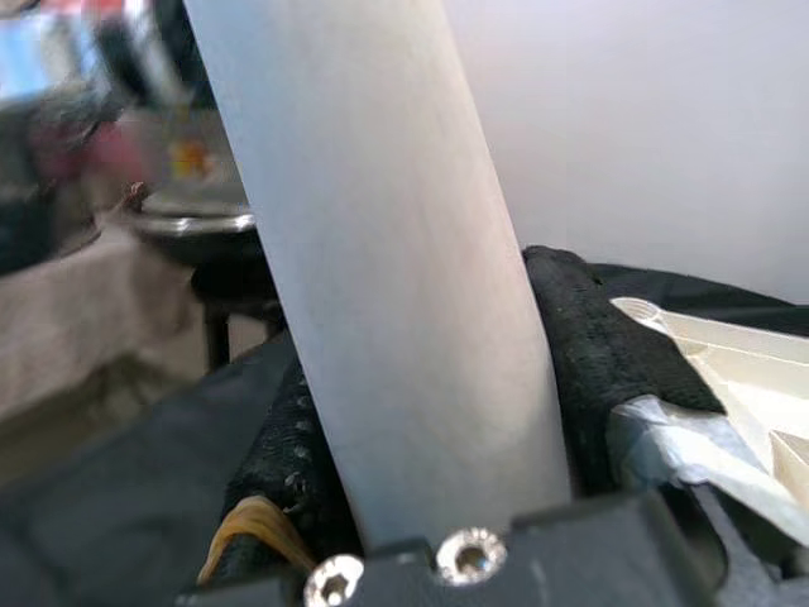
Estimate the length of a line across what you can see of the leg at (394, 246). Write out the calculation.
True span ≈ 3.0 cm
Endpoints: (277, 284), (507, 210)
Apparent span = √((507 − 277)² + (284 − 210)²) = 242 px
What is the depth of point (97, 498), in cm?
29.3
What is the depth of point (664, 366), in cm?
6.2
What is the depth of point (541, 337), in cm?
6.7
